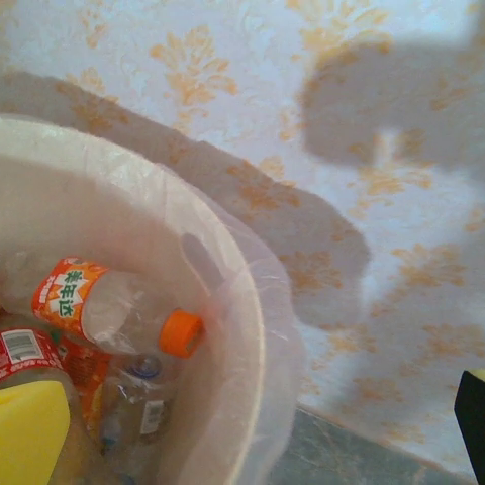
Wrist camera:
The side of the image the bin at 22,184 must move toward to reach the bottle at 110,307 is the right.
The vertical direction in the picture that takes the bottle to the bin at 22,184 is up.
